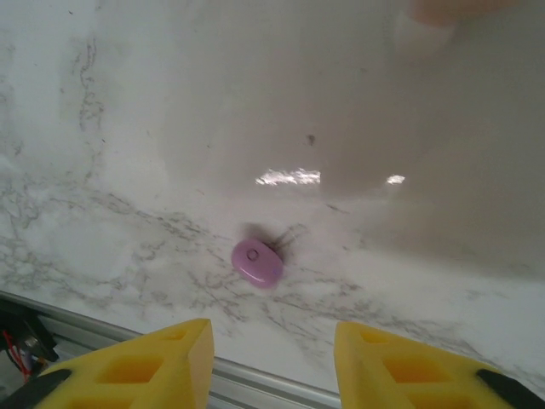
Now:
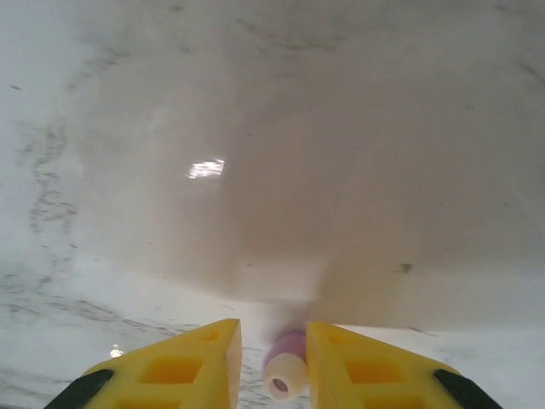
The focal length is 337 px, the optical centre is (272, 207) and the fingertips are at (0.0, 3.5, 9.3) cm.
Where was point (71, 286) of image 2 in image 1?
[103, 179]
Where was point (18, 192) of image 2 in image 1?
[72, 96]
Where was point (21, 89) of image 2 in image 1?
[73, 14]
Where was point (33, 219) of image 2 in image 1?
[81, 118]
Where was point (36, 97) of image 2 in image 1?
[80, 18]
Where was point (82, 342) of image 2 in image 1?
[111, 237]
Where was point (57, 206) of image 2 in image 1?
[93, 105]
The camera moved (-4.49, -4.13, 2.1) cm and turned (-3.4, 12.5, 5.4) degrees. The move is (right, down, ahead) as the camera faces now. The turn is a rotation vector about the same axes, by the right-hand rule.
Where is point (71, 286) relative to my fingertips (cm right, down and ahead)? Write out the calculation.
Same point in image 1: (103, 179)
Lens distortion: small
With the camera's turn undone = (103, 179) rotated by (3.4, -12.5, -5.4) degrees = (-7, 175)
Shift in y = 175 - 286 = -111 px
Pixels from centre = 175 - 207 = -32 px
Depth = (focal length · move down - pixels from centre · move ahead) / shift = (337 · (-4.13) - (-32) · 2.1) / (-111) = (-1391.81 - (-67.2)) / (-111) = -1324.61 / (-111) = 11.9 cm
Right of the camera = (x - centre x) · depth / focal length = (71 - 272) · 11.9 / 337 = -7.1 cm
Down from the camera = (y - centre y) · depth / focal length = (286 - 207) · 11.9 / 337 = 2.8 cm
From the fingertips = (right, down, depth) - fingertips = (-7.1, 2.8, 11.9) - (0.0, 3.5, 9.3) = (-7.1, -0.7, 2.6) cm
Between the fingers? no
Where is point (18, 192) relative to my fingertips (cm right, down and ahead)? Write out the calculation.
Same point in image 1: (72, 96)
Lens distortion: small
With the camera's turn undone = (72, 96) rotated by (3.4, -12.5, -5.4) degrees = (-65, 78)
Shift in y = 78 - 192 = -114 px
Pixels from centre = 78 - 207 = -129 px
Depth = (focal length · move down - pixels from centre · move ahead) / shift = (337 · (-4.13) - (-129) · 2.1) / (-114) = (-1391.81 - (-270.9)) / (-114) = -1120.91 / (-114) = 9.8 cm
Right of the camera = (x - centre x) · depth / focal length = (18 - 272) · 9.8 / 337 = -7.4 cm
Down from the camera = (y - centre y) · depth / focal length = (192 - 207) · 9.8 / 337 = -0.4 cm
From the fingertips = (right, down, depth) - fingertips = (-7.4, -0.4, 9.8) - (0.0, 3.5, 9.3) = (-7.4, -3.9, 0.5) cm
Between the fingers? no
